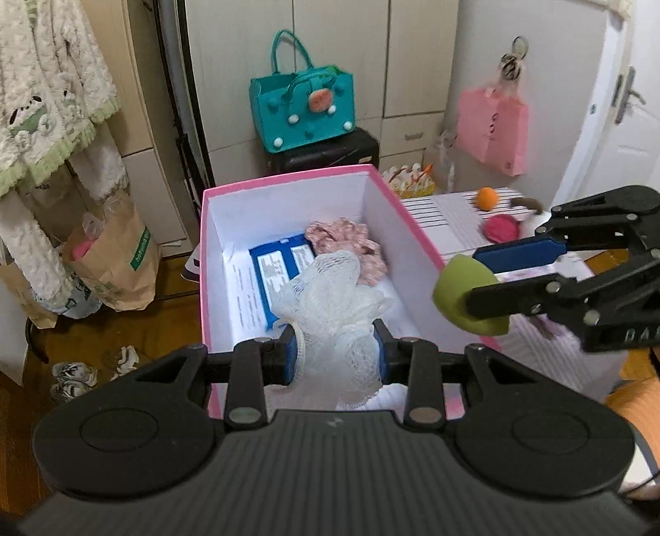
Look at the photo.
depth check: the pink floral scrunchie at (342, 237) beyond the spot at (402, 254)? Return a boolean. true
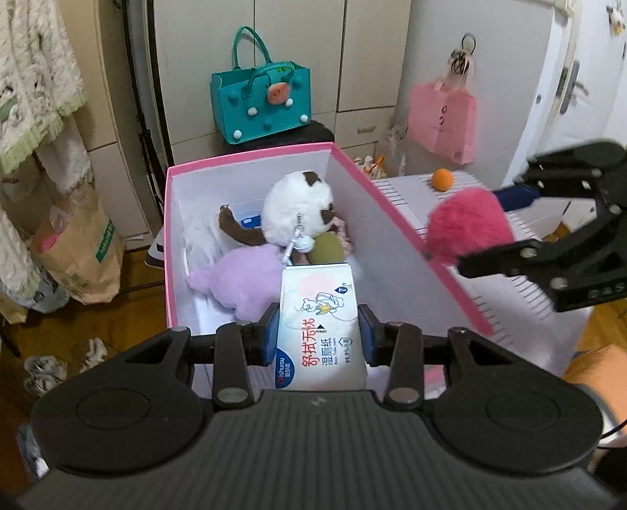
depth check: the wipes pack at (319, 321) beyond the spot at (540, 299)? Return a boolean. false
